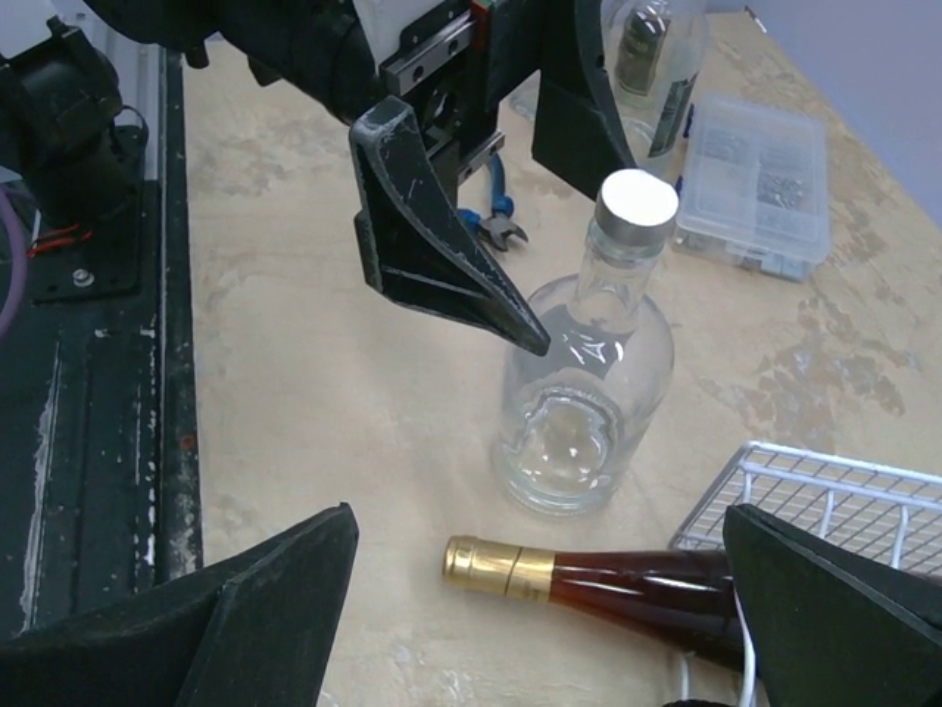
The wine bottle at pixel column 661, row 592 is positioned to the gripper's right.
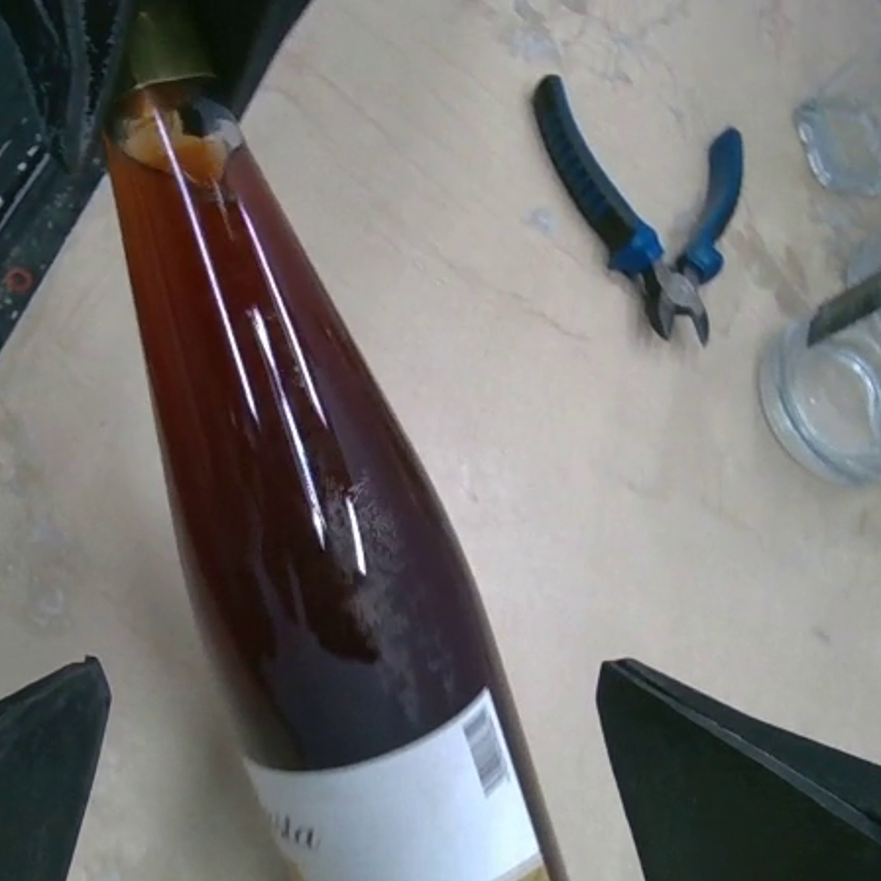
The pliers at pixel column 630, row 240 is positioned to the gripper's right.
